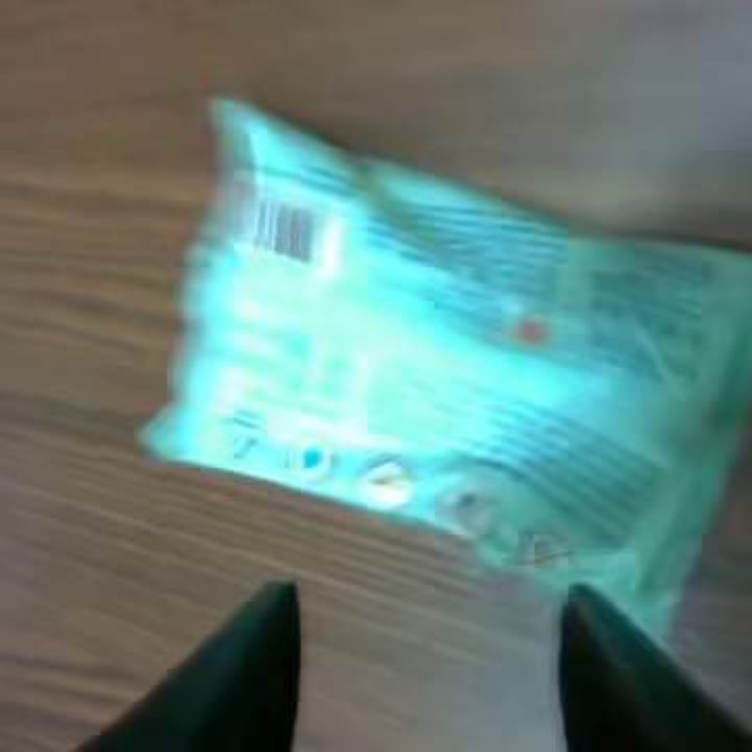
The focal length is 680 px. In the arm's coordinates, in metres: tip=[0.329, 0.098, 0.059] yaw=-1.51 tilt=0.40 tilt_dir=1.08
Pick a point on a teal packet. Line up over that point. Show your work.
Teal packet: pixel (466, 377)
Spot straight below the gripper: (528, 465)
Gap right in the picture ≈ -0.015 m
Gap up in the picture ≈ 0.020 m
Picture right, in the arm's axes = (cos(yaw), sin(yaw)) = (cos(-1.51), sin(-1.51)) = (0.061, -0.998)
Picture up, in the arm's axes = (-sin(yaw), cos(yaw)) = (0.998, 0.061)
Move = gap right * picture right + gap up * picture up = -0.015 * (0.061, -0.998) + 0.020 * (0.998, 0.061) = (0.019, 0.016) m
New position = tip + move = (0.329, 0.098) + (0.019, 0.016) = (0.348, 0.114) m
Distance to move = sqrt(0.019^2 + 0.016^2) = 0.025 m
Lined up already (within 0.02 m)? 0.025 >= 0.02, so no
